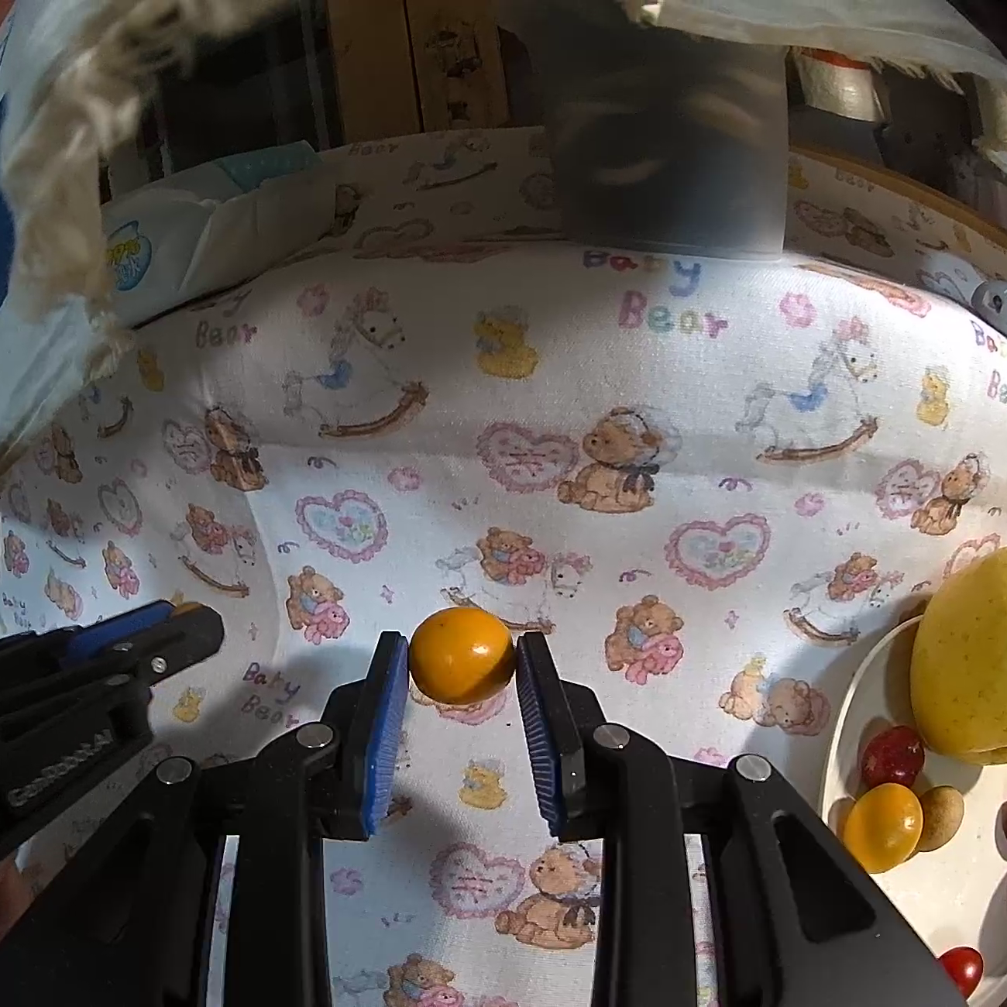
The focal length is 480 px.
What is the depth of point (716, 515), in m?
0.134
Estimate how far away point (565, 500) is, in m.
0.143
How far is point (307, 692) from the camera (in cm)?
18.0
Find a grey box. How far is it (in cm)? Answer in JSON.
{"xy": [671, 163], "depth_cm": 9.0}
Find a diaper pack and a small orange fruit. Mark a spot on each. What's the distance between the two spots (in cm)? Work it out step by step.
Diaper pack: pixel (205, 224), depth ≈ 11.2 cm
Small orange fruit: pixel (462, 654), depth ≈ 11.4 cm
Gap in the image plane ≈ 15.0 cm
Depth gap = 11.4 - 11.2 = 0.2 cm
Distance = √(gap in the image plane² + depth gap²) = √(15.0² + 0.2²) = 15.0 cm
